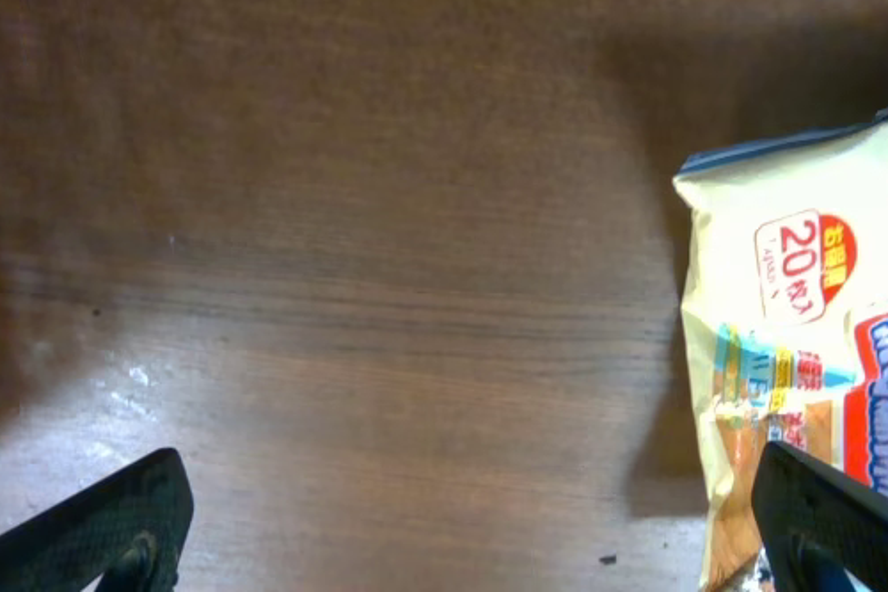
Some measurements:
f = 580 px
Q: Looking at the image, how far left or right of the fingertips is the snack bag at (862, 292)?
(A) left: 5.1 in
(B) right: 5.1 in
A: (B)
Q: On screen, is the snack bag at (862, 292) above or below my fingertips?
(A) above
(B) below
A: (A)
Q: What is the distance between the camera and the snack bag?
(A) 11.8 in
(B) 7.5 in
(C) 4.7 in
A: (B)
